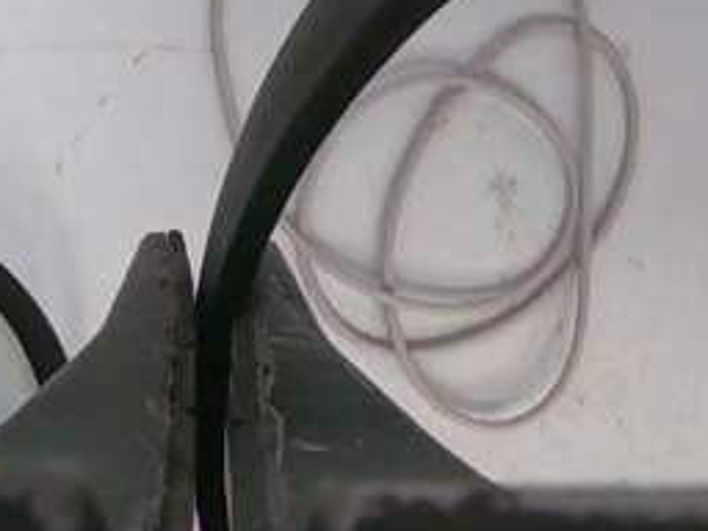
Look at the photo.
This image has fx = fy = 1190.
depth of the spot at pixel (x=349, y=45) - 103 millimeters
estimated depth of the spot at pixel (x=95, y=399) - 93 millimeters
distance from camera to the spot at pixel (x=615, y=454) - 443 millimeters
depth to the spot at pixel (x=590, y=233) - 435 millimeters
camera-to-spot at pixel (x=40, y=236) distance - 386 millimeters
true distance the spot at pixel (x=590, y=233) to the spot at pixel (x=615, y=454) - 79 millimeters
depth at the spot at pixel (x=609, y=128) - 442 millimeters
